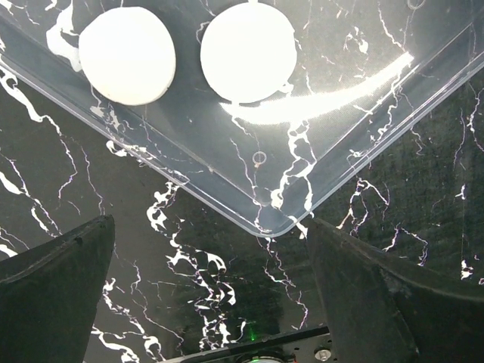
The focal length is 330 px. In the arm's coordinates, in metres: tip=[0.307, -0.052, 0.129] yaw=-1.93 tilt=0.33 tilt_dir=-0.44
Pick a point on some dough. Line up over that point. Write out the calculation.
Dough: pixel (127, 51)
Where the gripper would land: (206, 129)
Error right in the image ≈ -0.050 m
Error up in the image ≈ 0.058 m
Image right, in the arm's axes = (cos(yaw), sin(yaw)) = (cos(-1.93), sin(-1.93)) = (-0.352, -0.936)
Image up, in the arm's axes = (-sin(yaw), cos(yaw)) = (0.936, -0.352)
Move = error right * image right + error up * image up = -0.050 * (-0.352, -0.936) + 0.058 * (0.936, -0.352) = (0.072, 0.026) m
New position = tip + move = (0.307, -0.052) + (0.072, 0.026) = (0.379, -0.026) m
Length of the move = sqrt(0.072^2 + 0.026^2) = 0.077 m
Lined up before the move (within 0.02 m)? 0.077 >= 0.02, so no
